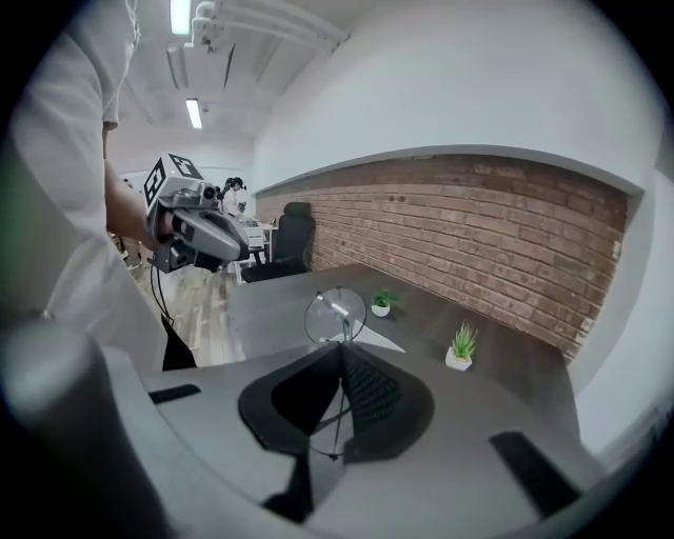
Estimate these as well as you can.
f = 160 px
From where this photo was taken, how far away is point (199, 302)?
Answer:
approx. 1547mm
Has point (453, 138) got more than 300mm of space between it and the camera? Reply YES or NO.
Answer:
YES
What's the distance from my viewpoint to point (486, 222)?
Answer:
approx. 520mm
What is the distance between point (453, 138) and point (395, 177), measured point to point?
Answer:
approx. 403mm
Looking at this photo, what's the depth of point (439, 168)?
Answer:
approx. 633mm
